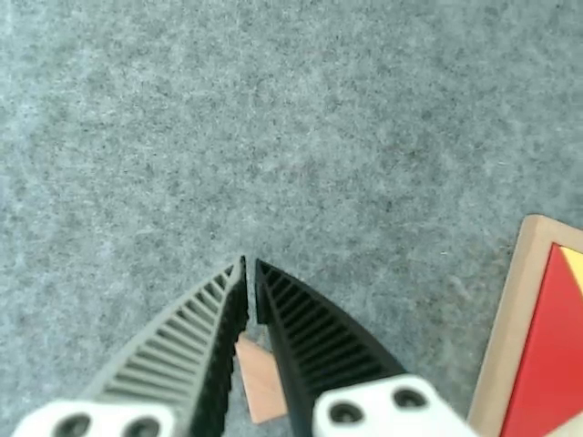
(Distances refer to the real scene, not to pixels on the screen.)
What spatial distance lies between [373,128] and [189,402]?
14.1 cm

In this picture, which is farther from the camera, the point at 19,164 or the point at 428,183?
the point at 428,183

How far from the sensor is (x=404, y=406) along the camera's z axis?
0.248 feet

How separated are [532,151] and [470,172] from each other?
33 mm

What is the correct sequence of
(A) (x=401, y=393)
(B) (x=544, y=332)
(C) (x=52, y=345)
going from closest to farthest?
(A) (x=401, y=393), (C) (x=52, y=345), (B) (x=544, y=332)

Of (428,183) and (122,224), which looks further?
(428,183)

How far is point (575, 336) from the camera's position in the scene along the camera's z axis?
17.8 cm

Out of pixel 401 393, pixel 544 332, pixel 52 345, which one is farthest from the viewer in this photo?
pixel 544 332

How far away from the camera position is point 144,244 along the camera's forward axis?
0.534ft

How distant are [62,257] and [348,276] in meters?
0.113

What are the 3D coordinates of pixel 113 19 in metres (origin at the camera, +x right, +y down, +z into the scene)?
(-0.072, -0.082, 0.169)

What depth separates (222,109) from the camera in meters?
0.172

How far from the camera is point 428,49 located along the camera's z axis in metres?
0.190

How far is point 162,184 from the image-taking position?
6.52 inches

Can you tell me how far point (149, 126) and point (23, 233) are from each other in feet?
0.206

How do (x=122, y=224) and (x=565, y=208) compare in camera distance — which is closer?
(x=122, y=224)

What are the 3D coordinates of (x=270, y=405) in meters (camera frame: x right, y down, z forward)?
(-0.008, 0.071, 0.158)

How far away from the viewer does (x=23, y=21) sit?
0.163 meters

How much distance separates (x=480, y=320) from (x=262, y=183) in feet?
0.369

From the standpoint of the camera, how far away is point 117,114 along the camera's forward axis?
6.50 inches

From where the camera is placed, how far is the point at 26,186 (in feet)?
0.516

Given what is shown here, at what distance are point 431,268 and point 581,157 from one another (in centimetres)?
9.4

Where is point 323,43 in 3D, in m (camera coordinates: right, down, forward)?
(0.015, -0.078, 0.182)
